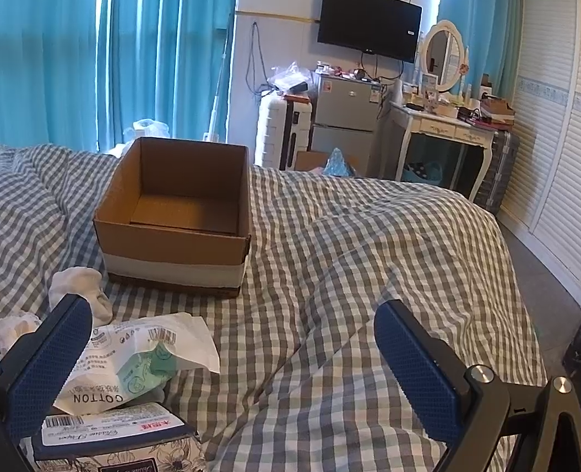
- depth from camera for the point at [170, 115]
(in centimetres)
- 217.7 cm
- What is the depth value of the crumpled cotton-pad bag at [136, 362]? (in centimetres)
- 22.9 cm
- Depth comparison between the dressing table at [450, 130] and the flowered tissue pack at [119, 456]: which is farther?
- the dressing table
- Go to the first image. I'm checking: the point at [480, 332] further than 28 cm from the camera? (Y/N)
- Y
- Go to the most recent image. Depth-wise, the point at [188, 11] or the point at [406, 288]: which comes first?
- the point at [406, 288]
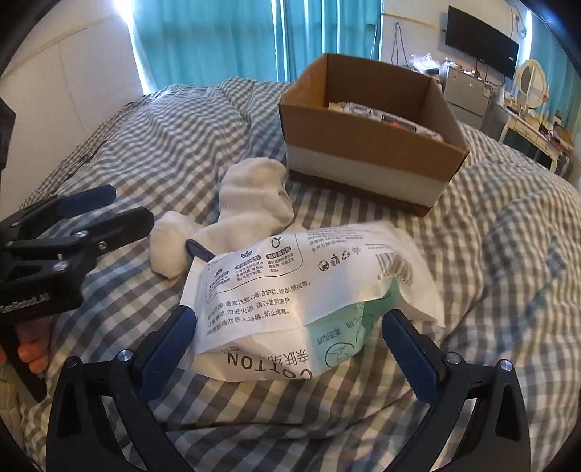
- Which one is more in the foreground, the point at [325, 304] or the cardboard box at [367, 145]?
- the point at [325, 304]
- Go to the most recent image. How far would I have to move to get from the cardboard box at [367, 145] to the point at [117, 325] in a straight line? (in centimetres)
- 25.4 cm
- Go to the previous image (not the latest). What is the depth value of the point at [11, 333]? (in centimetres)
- 21.6 cm
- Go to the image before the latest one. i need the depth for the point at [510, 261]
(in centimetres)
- 50.2 cm
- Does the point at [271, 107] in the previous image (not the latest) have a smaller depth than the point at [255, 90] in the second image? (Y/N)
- N
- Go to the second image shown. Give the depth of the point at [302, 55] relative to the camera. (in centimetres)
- 155.9 cm
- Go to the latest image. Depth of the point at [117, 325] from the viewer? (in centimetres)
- 11.9 cm
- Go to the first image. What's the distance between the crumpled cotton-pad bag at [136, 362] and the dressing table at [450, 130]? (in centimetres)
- 222.3 cm
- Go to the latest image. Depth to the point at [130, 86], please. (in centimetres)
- 54.9 cm
